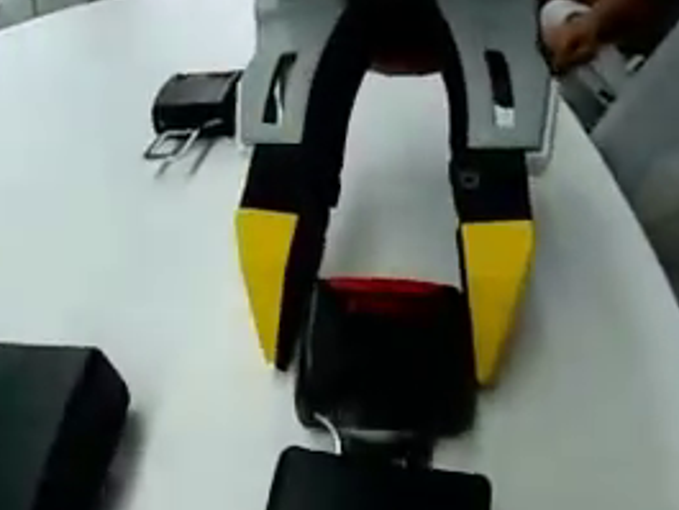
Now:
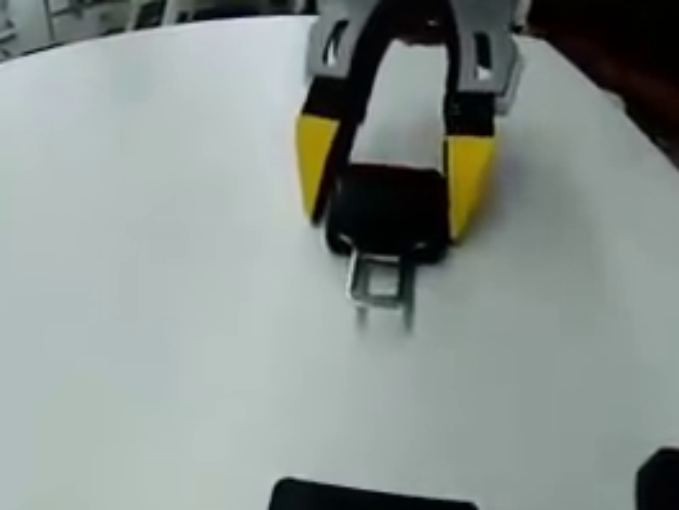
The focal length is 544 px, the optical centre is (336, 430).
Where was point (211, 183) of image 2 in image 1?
[76, 130]
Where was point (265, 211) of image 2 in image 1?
[106, 146]
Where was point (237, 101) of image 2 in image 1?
[127, 58]
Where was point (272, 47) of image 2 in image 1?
[184, 6]
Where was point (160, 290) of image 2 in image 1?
[8, 219]
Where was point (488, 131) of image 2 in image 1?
moved
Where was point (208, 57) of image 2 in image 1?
[124, 22]
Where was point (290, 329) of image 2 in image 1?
[87, 233]
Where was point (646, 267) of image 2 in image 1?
hidden
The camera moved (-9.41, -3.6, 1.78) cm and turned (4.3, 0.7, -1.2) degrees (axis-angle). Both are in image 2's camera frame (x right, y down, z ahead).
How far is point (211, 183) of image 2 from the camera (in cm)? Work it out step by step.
Match in image 1: (76, 130)
Lens distortion: too large to triangulate
Depth by eye ≈ 26.7 cm
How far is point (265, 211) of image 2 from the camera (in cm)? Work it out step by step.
Match in image 1: (106, 146)
Lens distortion: too large to triangulate
Depth by eye ≈ 24.7 cm
